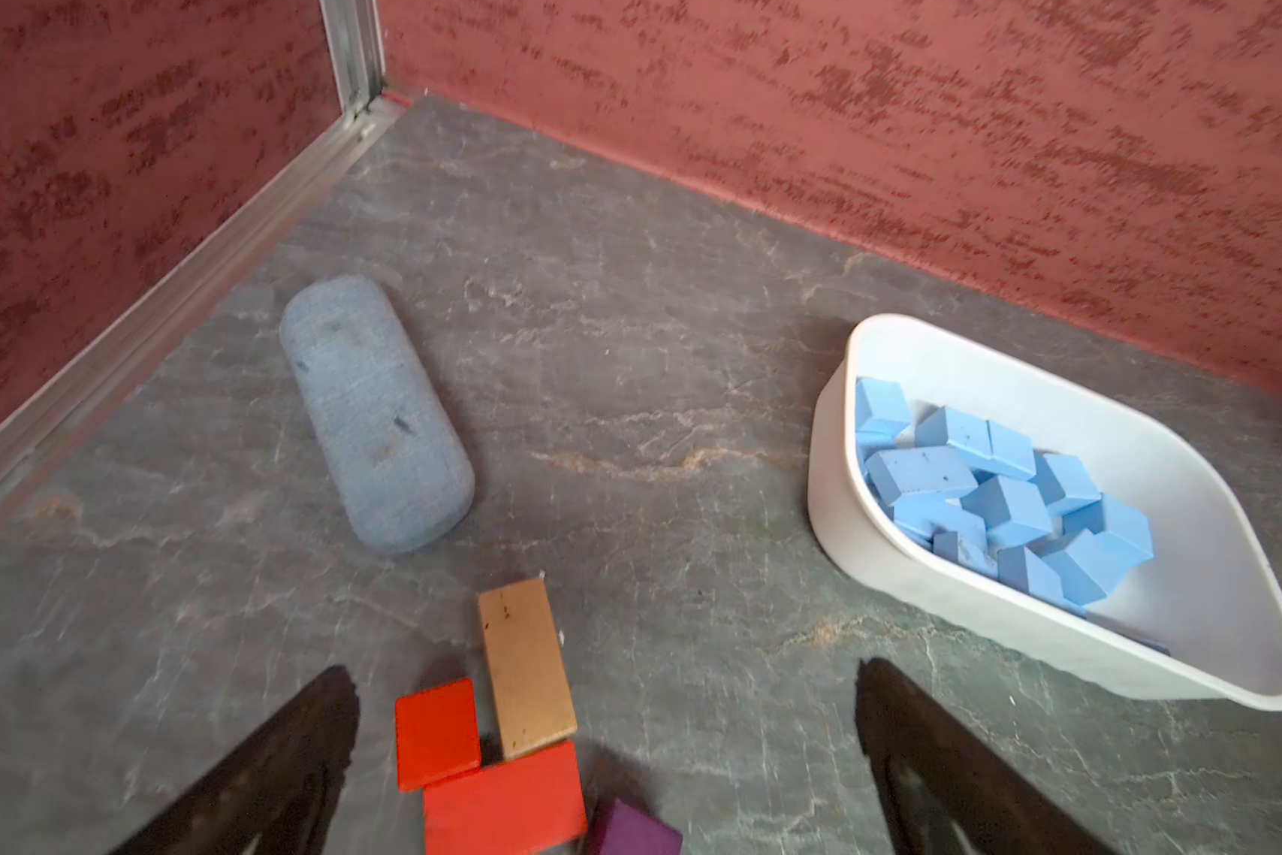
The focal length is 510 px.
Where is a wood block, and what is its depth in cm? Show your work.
Position in the image: (526, 664)
Edges: (489, 674), (561, 659)
Apparent size = √((561 - 489)² + (674 - 659)²) = 74 px
True size ≈ 3.0 cm
Distance from the camera = focal length · true size / apparent size = 510 · 3.0 / 74 = 20.7 cm
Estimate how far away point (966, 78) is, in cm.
38.2
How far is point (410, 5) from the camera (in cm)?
44.7
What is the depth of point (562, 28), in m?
0.429
